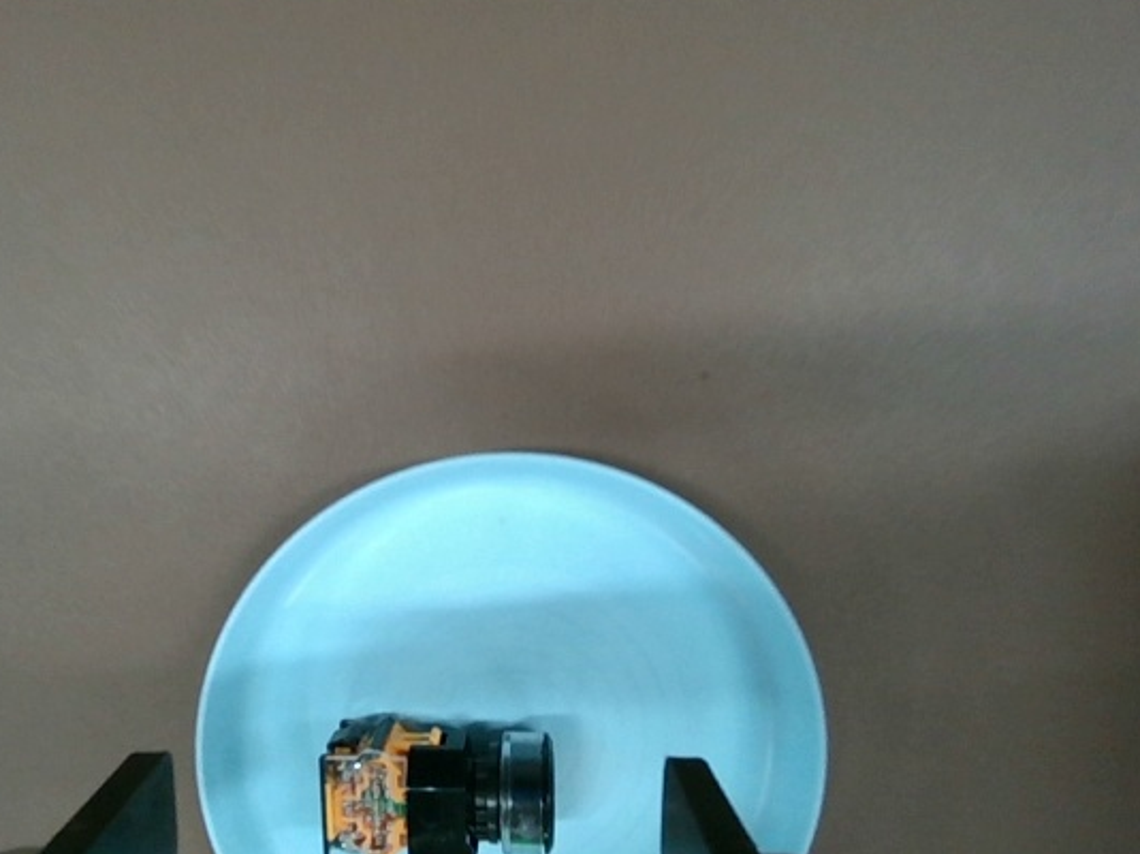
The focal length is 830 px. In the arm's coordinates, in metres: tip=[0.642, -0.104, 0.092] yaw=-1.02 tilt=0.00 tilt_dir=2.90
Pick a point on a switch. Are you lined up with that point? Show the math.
Switch: pixel (432, 793)
Going straight down, the gripper lands at: (438, 663)
Gap right in the image ≈ -0.002 m
Gap up in the image ≈ -0.029 m
Image right, in the arm's axes = (cos(yaw), sin(yaw)) = (cos(-1.02), sin(-1.02)) = (0.523, -0.852)
Image up, in the arm's axes = (-sin(yaw), cos(yaw)) = (0.852, 0.523)
Move = gap right · image right + gap up · image up = -0.002 · (0.523, -0.852) + (-0.029) · (0.852, 0.523) = (-0.026, -0.013) m
Target = tip + move = (0.642, -0.104) + (-0.026, -0.013) = (0.616, -0.117) m
Length of the move = √((-0.026)² + (-0.013)²) = 0.029 m
Lined up (within 0.02 m)? 0.029 ≥ 0.02, so no
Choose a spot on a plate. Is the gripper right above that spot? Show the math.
Plate: pixel (507, 568)
Going straight down, the gripper lands at: (438, 663)
Gap right in the image ≈ 0.021 m
Gap up in the image ≈ 0.029 m
Image right, in the arm's axes = (cos(yaw), sin(yaw)) = (cos(-1.02), sin(-1.02)) = (0.523, -0.852)
Image up, in the arm's axes = (-sin(yaw), cos(yaw)) = (0.852, 0.523)
Move = gap right · image right + gap up · image up = 0.021 · (0.523, -0.852) + 0.029 · (0.852, 0.523) = (0.036, -0.003) m
Target = tip + move = (0.642, -0.104) + (0.036, -0.003) = (0.678, -0.107) m
Length of the move = √(0.036² + (-0.003)²) = 0.036 m
Lined up (within 0.02 m)? 0.036 ≥ 0.02, so no
